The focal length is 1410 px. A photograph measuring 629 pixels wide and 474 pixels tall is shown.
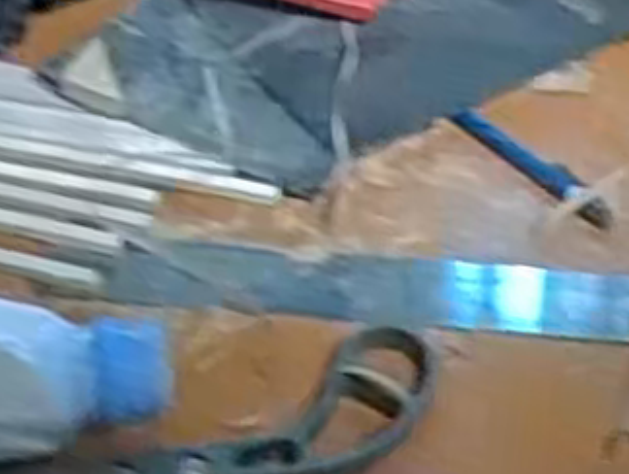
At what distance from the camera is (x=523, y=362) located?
462 millimetres

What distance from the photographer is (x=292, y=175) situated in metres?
0.51

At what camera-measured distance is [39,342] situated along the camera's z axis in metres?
0.41

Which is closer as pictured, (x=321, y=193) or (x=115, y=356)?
(x=115, y=356)

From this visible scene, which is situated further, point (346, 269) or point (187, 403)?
point (346, 269)

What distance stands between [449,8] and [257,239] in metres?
0.14

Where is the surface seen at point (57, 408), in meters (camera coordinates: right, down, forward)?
(-0.073, 0.049, 0.410)

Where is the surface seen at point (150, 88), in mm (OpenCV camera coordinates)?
(-61, -55, 526)

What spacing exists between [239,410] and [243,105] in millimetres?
138

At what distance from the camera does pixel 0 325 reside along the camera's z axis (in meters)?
0.42

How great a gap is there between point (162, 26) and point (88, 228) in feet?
0.36

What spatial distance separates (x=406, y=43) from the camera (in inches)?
21.95

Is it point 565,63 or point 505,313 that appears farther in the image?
point 565,63

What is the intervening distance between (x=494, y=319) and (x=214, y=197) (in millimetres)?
108

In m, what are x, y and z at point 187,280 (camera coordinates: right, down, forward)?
(-0.043, 0.015, 0.478)

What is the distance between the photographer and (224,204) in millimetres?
498

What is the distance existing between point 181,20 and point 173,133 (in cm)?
6.4

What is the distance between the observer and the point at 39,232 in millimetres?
484

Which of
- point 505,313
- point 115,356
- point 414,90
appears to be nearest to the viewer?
point 115,356

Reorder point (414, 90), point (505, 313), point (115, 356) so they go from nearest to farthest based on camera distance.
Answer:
point (115, 356)
point (505, 313)
point (414, 90)

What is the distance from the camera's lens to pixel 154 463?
1.378 feet

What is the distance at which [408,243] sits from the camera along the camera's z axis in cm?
49.2

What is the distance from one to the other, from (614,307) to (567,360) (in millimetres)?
27
